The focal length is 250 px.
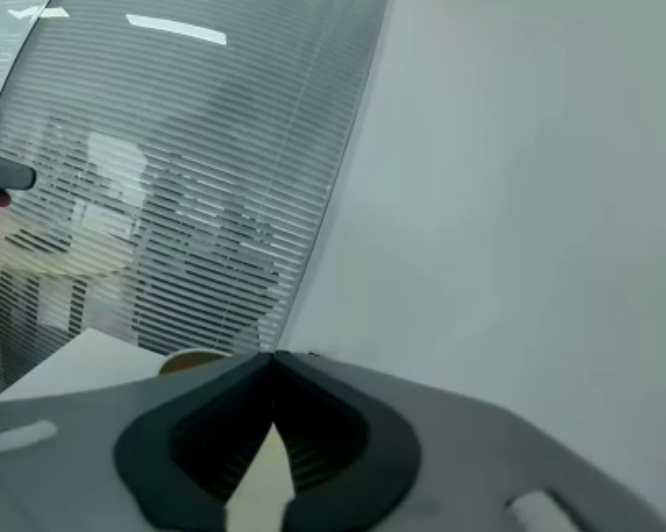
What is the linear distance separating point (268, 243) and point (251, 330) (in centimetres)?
26.3

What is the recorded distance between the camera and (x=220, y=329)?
25.91 inches

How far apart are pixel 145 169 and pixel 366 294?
0.650 m

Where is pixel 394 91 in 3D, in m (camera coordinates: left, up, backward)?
(-0.209, 0.514, -0.650)

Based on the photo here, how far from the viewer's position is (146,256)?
0.536 meters

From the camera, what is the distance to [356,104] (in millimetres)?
667

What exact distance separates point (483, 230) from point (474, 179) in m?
0.106

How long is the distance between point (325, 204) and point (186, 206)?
15.24 inches

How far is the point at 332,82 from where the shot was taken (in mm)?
623

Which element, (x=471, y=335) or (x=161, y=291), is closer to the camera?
(x=471, y=335)

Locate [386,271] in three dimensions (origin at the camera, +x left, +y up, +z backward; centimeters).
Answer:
(-12.5, -1.4, -59.7)

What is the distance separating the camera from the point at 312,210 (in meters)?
0.690

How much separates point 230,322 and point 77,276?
46.1 centimetres

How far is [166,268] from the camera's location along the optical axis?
56.5 cm

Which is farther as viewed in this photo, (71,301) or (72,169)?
(71,301)

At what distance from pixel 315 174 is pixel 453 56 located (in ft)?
1.643

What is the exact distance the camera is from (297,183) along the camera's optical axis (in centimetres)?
65.5

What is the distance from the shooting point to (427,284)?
51.7 cm

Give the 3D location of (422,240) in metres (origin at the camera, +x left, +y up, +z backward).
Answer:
(-0.195, 0.052, -0.542)

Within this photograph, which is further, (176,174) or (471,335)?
(176,174)

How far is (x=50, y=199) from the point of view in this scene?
38.3cm
